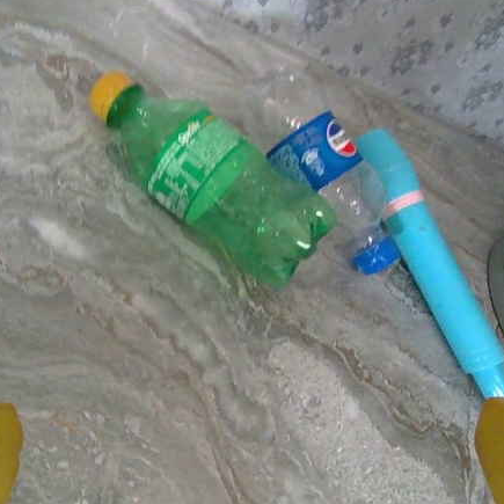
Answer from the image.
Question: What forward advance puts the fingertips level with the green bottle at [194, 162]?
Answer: Something like 17.0 centimeters.

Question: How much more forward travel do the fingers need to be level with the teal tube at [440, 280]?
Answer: I'd say 23.2 centimeters.

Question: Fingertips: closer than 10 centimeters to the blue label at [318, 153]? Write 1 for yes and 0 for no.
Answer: 0

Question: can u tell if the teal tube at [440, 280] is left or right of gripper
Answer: It's right for the teal tube at [440, 280].

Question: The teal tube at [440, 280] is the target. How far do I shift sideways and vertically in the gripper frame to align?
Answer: It's 14.7 centimeters to the right and 9.2 centimeters down in the gripper's frame.

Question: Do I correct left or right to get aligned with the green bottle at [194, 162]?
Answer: I'm going with left.

